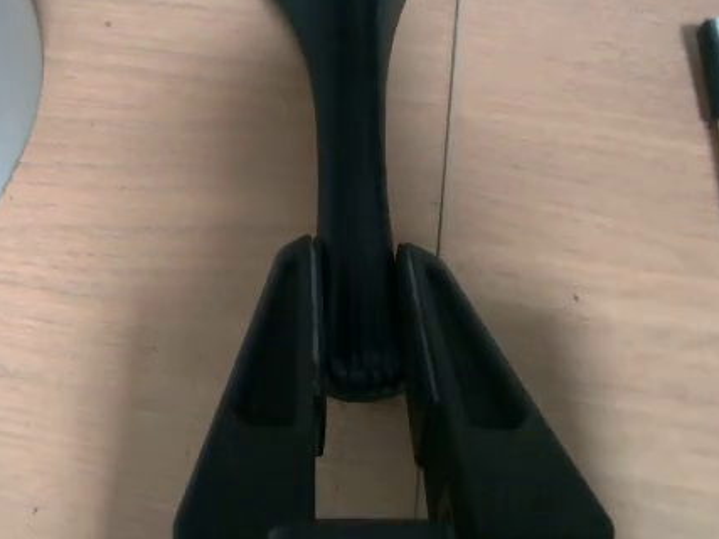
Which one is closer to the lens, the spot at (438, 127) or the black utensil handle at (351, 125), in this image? The black utensil handle at (351, 125).
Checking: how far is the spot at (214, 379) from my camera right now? 141 millimetres.
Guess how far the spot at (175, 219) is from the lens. 163 millimetres.
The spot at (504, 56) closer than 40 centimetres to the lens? Yes.
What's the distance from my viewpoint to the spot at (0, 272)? 151 millimetres.
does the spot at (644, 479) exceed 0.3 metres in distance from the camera No.
